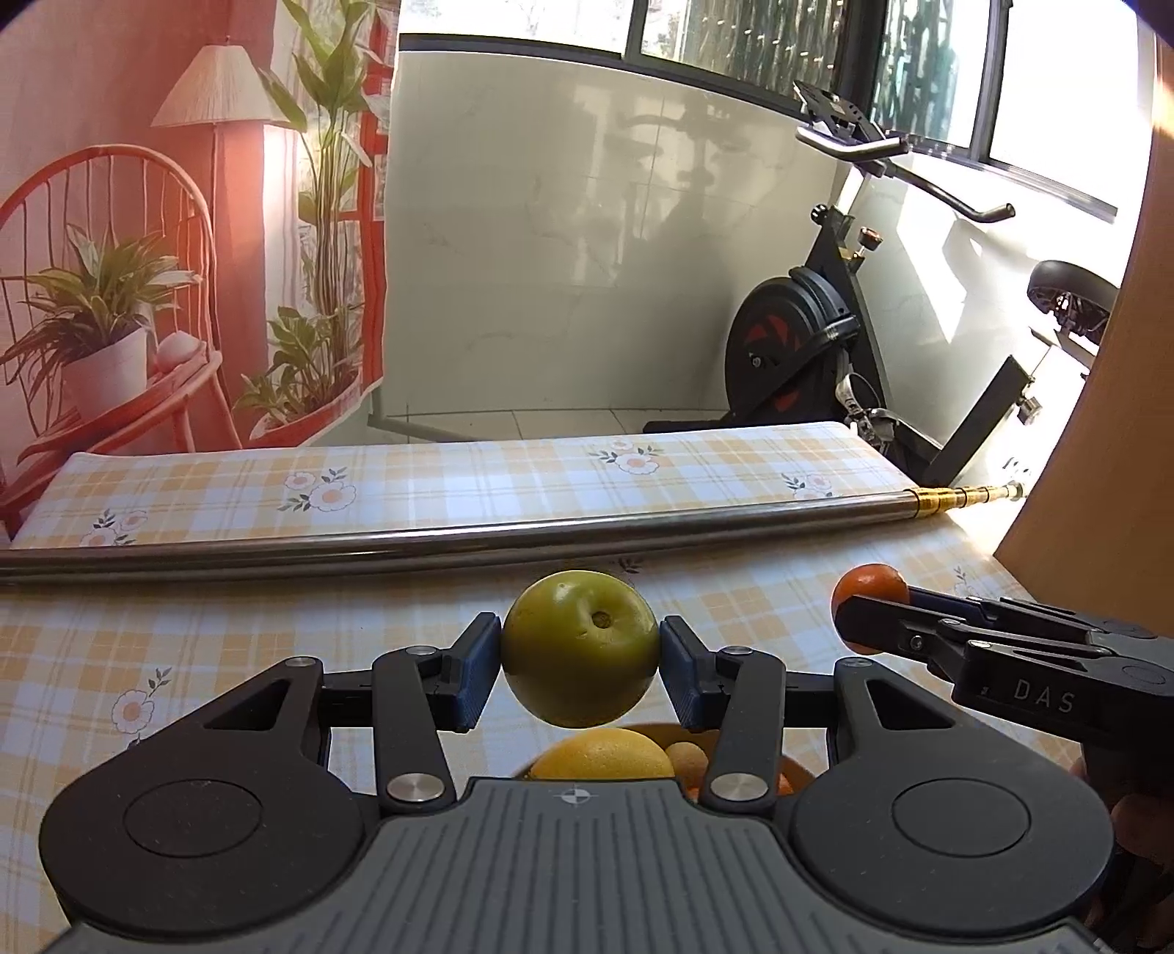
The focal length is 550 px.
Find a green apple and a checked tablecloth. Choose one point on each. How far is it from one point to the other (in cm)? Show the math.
Green apple: at (580, 648), depth ≈ 12.9 cm
Checked tablecloth: at (441, 485), depth ≈ 43.9 cm
Difference in the image plane ≈ 12.0 cm
Depth difference = 43.9 - 12.9 = 31.0 cm
Distance = √(difference in the image plane² + depth difference²) = √(12.0² + 31.0²) = 33.2 cm
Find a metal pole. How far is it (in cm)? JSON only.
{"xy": [456, 541], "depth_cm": 34.7}
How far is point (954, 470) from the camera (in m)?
0.82
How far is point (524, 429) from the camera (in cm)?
149.1
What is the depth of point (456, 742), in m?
0.26
